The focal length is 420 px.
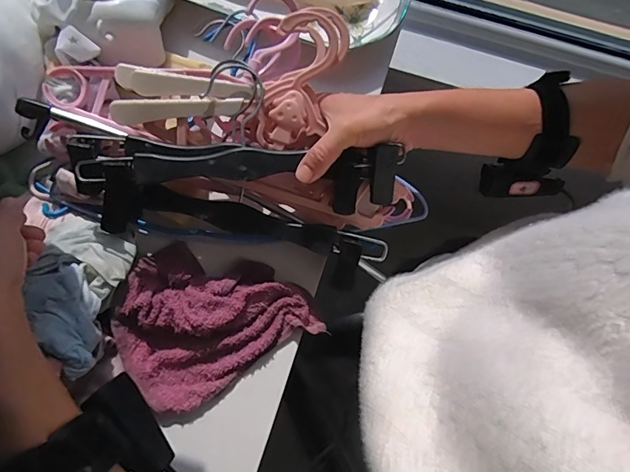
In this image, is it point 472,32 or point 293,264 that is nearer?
point 293,264

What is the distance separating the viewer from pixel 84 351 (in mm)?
367

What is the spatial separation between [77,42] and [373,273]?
1.195 feet

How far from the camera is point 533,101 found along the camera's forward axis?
34.9 cm

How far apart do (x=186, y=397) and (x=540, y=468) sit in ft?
1.04

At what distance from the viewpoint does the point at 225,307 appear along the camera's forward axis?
1.312ft

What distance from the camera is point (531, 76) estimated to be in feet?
2.33

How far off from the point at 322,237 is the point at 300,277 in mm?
65

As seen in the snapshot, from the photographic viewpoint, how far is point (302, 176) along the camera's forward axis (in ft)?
1.17

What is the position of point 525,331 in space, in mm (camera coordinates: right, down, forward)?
(125, 57, 251)

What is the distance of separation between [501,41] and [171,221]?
24.16 inches

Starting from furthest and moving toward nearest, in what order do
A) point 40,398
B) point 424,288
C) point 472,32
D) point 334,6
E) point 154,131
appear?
1. point 472,32
2. point 334,6
3. point 154,131
4. point 424,288
5. point 40,398

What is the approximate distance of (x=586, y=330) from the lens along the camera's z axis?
0.22 metres

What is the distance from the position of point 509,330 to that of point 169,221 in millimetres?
325

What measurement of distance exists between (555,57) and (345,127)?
54.2cm

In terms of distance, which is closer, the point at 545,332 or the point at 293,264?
the point at 545,332

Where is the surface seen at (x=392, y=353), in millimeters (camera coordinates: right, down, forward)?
(58, 88, 315)

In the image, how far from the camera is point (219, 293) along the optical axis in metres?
0.40

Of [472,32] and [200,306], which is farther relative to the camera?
[472,32]

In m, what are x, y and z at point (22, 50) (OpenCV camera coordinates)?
(-0.285, -0.181, 0.398)

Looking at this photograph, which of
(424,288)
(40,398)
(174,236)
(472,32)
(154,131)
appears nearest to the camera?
(40,398)

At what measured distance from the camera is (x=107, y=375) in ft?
1.30

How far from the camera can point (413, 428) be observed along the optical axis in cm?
25.4
